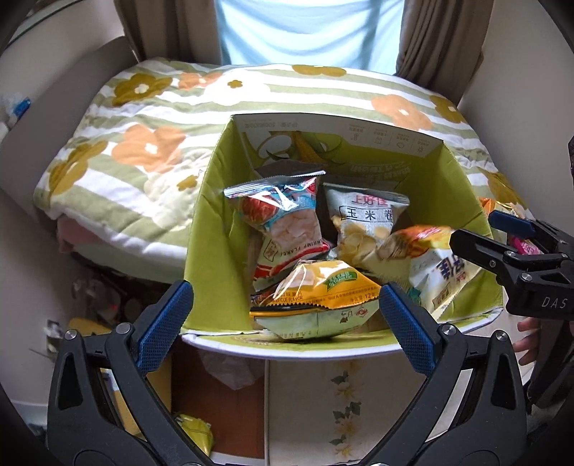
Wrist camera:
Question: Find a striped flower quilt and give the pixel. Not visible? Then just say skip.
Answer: (150, 143)

